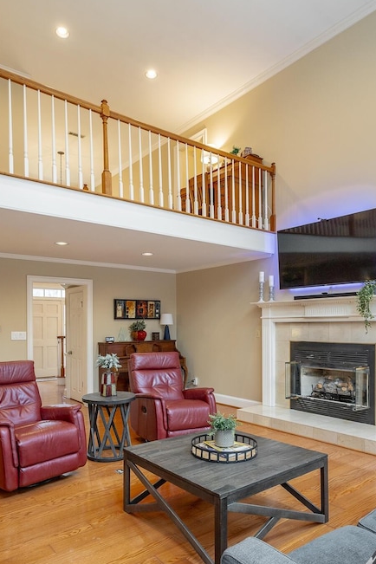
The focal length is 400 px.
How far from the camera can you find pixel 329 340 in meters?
5.17

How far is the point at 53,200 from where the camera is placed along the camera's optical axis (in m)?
3.98

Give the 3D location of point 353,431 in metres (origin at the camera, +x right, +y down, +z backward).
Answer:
(1.87, 1.69, -4.41)

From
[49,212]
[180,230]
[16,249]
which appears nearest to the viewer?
[49,212]

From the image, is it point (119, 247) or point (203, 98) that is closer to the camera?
point (119, 247)

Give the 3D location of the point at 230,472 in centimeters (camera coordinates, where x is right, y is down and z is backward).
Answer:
(26, 116, -233)

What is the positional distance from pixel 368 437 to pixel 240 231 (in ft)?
9.92

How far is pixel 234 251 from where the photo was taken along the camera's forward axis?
19.3 feet

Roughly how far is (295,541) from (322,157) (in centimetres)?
470

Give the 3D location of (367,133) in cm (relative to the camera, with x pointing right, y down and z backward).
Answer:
(216, -175, -506)

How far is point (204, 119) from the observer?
7.57m

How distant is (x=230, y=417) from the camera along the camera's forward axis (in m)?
2.80

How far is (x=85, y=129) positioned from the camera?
305 inches

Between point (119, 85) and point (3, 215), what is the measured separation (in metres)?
3.82

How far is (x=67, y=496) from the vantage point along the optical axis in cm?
303

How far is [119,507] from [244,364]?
3862 mm

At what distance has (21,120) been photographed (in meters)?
6.77

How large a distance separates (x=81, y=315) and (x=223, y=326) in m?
2.52

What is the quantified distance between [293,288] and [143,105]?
13.7 feet

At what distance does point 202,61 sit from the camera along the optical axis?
6.21 metres

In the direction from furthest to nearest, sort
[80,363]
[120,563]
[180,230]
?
[80,363]
[180,230]
[120,563]

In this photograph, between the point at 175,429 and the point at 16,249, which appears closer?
the point at 175,429

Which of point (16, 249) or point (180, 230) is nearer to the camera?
point (180, 230)
